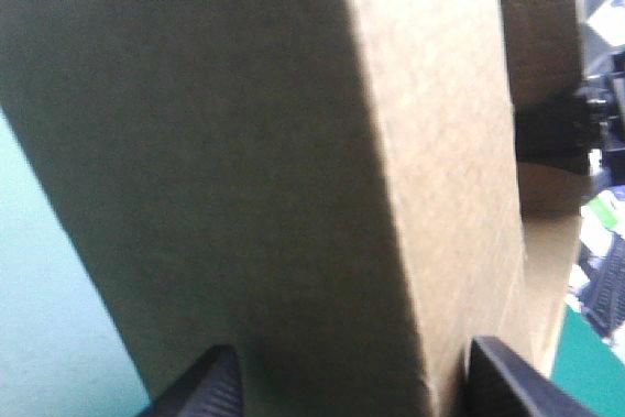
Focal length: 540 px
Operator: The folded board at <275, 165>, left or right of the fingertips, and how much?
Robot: The off-center distance of the folded board at <275, 165> from the gripper centerline is 0.014 meters to the left.
